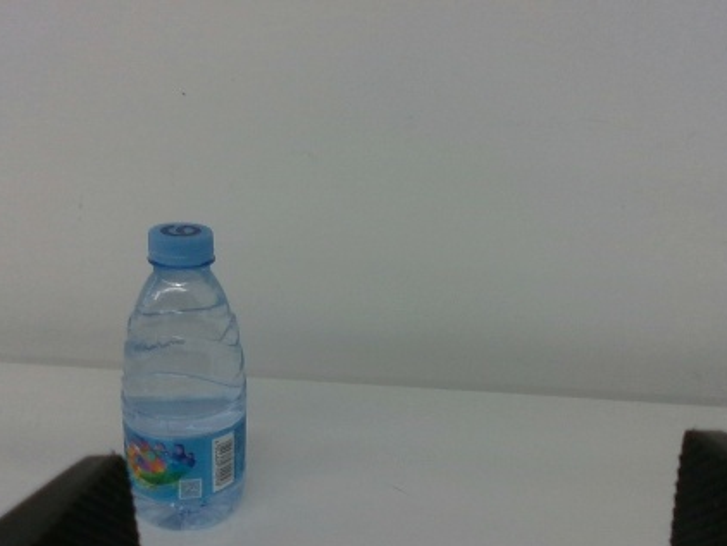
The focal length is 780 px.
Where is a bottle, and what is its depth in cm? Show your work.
Pixel: (181, 355)
Edges: (184, 223), (184, 527)
Size in pixels = 527 - 223 = 304 px
Physical size ≈ 16.7 cm
Depth = focal length × physical size / size in pixels = 780 × 16.7 / 304 = 42.8 cm
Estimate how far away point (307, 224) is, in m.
0.639
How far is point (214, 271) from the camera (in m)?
0.653
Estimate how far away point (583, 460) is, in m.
0.549
